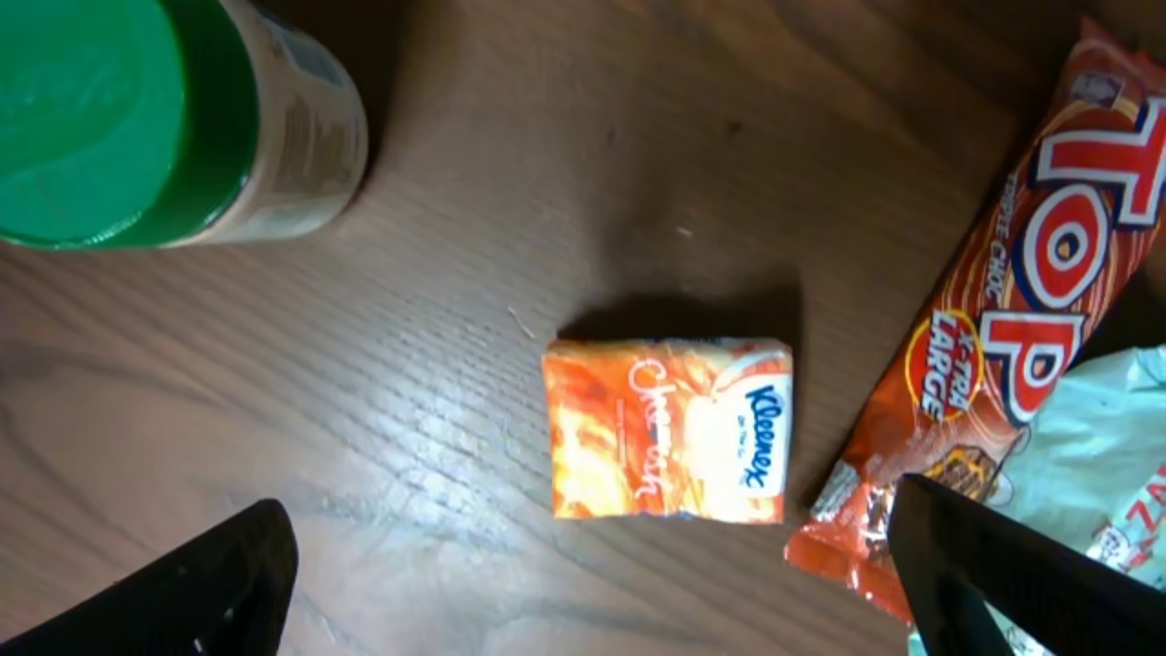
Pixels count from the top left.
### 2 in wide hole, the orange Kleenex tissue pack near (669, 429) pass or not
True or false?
false

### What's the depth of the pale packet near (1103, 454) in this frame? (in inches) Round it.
Roughly 6 in from the viewpoint.

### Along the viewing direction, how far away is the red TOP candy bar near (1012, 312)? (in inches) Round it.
The camera is 6 in from the red TOP candy bar near (1012, 312).

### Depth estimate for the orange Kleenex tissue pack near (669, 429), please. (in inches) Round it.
The camera is 7 in from the orange Kleenex tissue pack near (669, 429).

